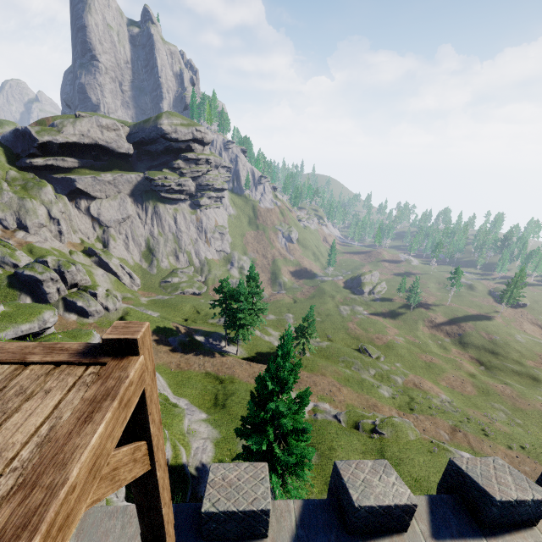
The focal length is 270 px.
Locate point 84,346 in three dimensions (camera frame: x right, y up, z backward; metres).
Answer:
(-1.74, -0.70, -2.52)

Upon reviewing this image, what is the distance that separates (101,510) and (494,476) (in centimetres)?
886

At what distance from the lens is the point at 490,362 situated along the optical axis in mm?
59844

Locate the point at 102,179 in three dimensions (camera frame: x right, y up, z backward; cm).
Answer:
(-4208, 2289, -6750)

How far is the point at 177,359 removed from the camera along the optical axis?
38812 millimetres

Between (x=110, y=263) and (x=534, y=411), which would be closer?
(x=534, y=411)

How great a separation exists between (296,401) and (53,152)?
79.1 meters

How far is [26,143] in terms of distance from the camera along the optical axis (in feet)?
201

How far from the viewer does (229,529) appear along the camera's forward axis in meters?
5.38

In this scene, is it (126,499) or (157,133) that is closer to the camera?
(126,499)

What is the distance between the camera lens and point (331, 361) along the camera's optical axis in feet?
164

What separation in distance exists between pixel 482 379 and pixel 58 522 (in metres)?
68.5

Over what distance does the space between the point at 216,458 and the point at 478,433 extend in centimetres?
3505

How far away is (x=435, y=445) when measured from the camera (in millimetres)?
27500

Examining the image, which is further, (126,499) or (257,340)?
(257,340)

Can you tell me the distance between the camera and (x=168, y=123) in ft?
238

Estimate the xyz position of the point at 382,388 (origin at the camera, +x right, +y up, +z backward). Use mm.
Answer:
(17182, -18097, -41812)

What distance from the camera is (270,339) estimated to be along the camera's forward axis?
179ft

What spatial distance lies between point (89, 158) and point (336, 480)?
85.8m

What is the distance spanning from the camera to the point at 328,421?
98.9 feet

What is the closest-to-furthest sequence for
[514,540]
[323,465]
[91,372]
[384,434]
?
[91,372], [514,540], [323,465], [384,434]

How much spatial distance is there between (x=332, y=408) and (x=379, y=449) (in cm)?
1017

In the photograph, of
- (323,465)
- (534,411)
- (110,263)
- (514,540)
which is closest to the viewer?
(514,540)
